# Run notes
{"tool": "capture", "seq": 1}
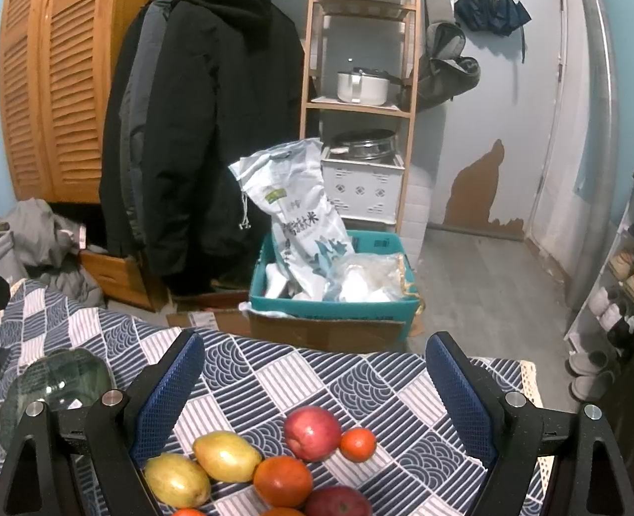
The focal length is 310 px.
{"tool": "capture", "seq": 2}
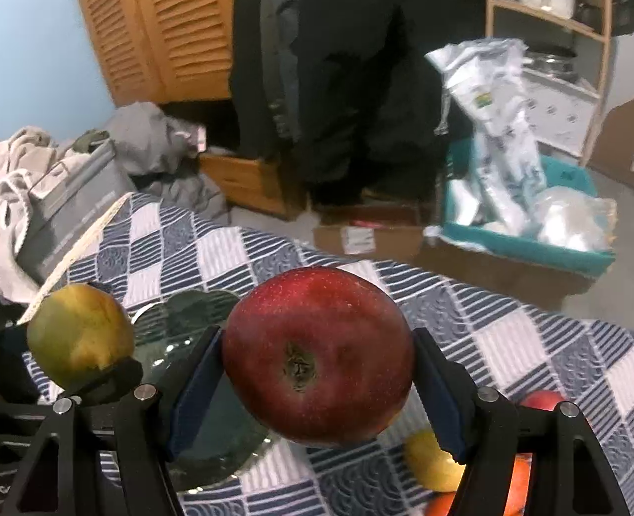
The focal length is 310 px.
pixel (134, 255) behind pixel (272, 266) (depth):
66 mm
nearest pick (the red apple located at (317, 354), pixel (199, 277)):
the red apple located at (317, 354)
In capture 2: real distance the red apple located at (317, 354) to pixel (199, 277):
378 mm
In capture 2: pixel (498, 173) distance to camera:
461 mm
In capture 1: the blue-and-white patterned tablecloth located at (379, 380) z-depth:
425 mm
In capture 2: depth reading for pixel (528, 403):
223 mm
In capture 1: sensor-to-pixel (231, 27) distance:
582 mm
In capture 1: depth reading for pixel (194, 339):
102 mm
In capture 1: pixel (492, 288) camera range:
1251 mm
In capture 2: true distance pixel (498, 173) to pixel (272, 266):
415 mm
